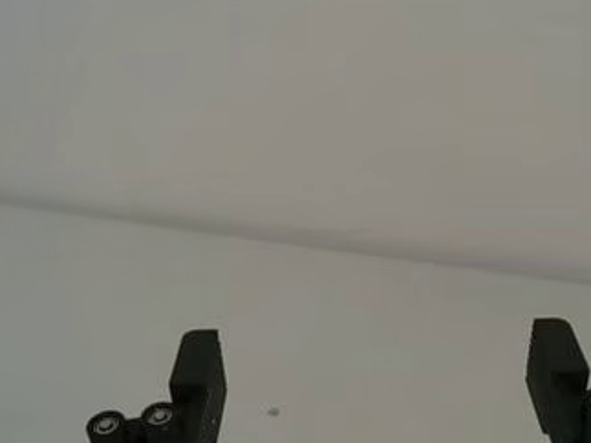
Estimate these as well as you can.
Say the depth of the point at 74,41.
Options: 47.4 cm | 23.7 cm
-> 47.4 cm
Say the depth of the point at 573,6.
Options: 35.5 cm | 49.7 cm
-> 35.5 cm
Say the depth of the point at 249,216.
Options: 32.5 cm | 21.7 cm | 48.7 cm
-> 48.7 cm
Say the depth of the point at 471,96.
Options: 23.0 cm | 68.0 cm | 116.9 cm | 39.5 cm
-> 39.5 cm
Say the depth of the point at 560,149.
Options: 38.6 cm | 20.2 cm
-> 38.6 cm
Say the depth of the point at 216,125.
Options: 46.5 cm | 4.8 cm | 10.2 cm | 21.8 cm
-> 46.5 cm
